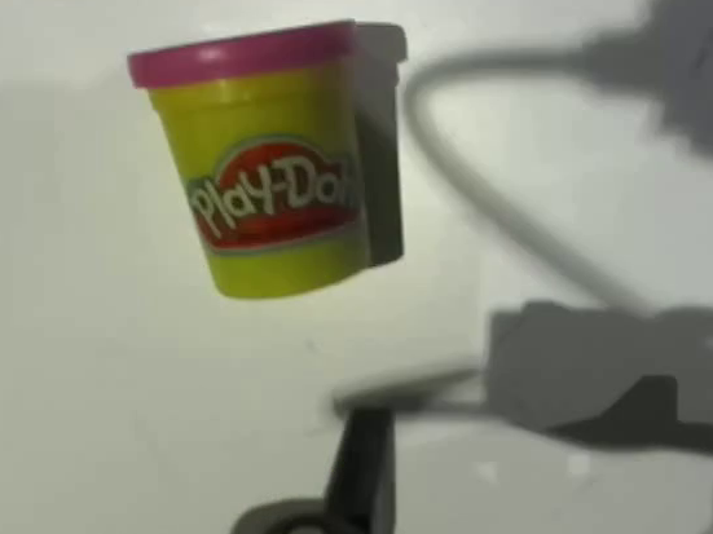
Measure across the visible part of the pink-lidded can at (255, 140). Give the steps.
Physical size: about 5.4 cm
Opposite edges: (240, 38), (280, 295)
Size in pixels = sqrt((280 - 240)^2 + (295 - 38)^2) = 260 px
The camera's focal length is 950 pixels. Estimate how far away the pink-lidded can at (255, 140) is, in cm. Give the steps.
Distance = focal length * physical size / size in pixels = 950 * 5.4 / 260 = 19.7 cm
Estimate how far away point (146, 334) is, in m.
0.255
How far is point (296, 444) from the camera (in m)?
0.258
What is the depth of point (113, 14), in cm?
23.7
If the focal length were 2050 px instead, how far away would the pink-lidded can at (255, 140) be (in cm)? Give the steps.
Distance = focal length * physical size / size in pixels = 2050 * 5.4 / 260 = 42.6 cm
